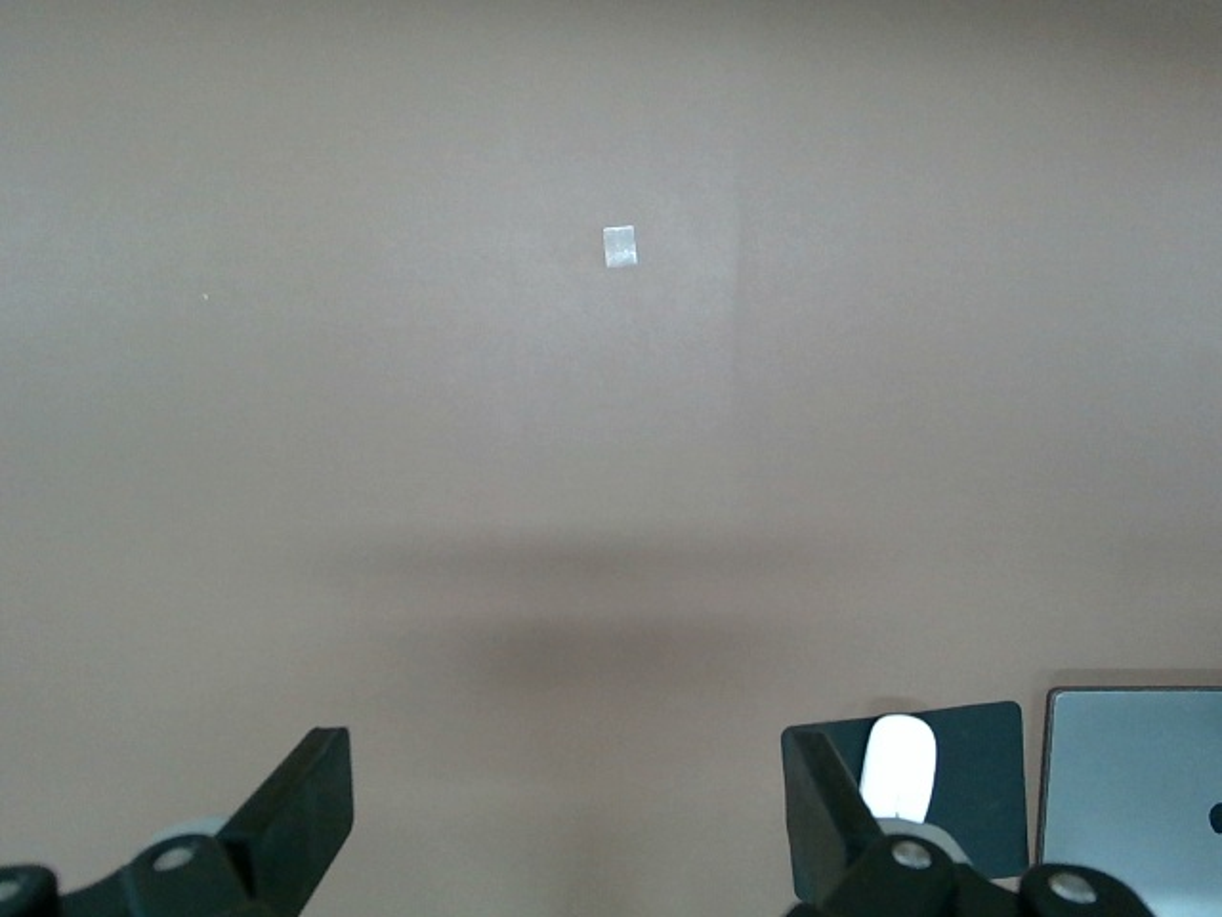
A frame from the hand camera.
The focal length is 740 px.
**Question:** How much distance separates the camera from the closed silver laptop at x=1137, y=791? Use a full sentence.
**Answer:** The closed silver laptop at x=1137, y=791 sits 62.9 cm from the camera.

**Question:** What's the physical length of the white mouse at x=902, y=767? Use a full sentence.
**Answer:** A ruler laid along the white mouse at x=902, y=767 would read about 8.7 cm.

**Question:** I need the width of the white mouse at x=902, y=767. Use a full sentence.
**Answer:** For the white mouse at x=902, y=767, the width is 5.9 cm.

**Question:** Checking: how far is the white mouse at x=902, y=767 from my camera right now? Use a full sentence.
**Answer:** In this image, the depth of the white mouse at x=902, y=767 is roughly 61.5 cm.

